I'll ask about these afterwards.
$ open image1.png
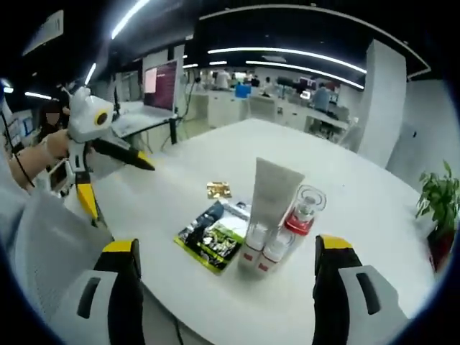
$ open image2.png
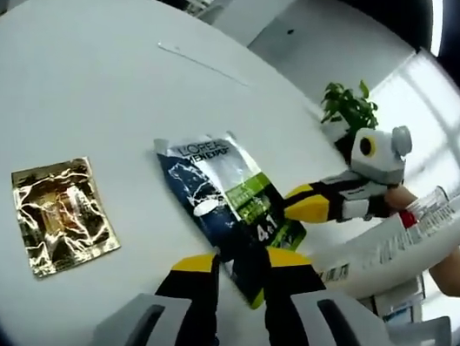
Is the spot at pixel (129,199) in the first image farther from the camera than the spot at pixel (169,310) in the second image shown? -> yes
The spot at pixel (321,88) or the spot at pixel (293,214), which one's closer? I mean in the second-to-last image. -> spot at pixel (293,214)
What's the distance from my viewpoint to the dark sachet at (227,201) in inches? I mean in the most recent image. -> 6.3
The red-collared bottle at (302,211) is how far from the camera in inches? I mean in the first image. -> 6.5
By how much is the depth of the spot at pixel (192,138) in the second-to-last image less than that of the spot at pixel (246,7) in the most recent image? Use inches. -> 41.3
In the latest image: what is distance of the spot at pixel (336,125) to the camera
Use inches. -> 30.8
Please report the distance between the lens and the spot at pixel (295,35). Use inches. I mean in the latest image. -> 91.0
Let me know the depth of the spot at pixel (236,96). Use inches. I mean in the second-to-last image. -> 104.0
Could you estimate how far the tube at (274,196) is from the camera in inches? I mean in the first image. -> 7.2
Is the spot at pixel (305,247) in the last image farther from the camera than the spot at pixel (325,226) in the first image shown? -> no
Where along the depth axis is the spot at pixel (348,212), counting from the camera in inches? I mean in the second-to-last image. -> 13.8
